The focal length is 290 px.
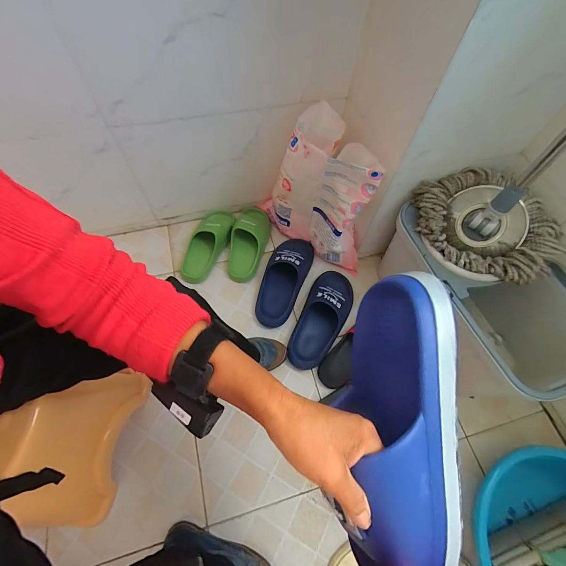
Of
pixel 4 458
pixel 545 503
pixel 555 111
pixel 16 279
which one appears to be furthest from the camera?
pixel 545 503

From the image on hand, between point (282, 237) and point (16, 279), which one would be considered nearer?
point (16, 279)

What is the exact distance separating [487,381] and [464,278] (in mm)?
237

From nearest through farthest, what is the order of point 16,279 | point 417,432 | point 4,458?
point 16,279
point 417,432
point 4,458

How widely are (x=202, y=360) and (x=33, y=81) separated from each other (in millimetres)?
660

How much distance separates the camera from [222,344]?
26.2 cm

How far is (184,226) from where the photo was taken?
93.8 centimetres

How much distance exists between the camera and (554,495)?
62.1 cm

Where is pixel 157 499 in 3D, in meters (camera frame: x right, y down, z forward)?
(-0.260, 0.448, 0.607)

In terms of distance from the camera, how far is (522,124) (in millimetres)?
581

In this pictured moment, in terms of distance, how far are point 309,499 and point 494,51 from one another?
877 mm

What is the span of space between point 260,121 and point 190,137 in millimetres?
184

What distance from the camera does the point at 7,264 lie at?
7.81 inches

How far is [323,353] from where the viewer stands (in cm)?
74.4

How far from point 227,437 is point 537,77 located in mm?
929

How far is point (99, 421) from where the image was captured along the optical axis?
608mm

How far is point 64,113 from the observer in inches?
23.29

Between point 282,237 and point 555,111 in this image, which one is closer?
point 555,111

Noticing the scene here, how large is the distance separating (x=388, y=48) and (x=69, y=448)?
0.899 m

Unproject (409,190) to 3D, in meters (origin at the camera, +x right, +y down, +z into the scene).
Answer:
(0.291, -0.214, 0.675)

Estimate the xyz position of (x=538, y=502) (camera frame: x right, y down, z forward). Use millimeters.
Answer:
(541, 464, 621)

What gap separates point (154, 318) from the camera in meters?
0.262
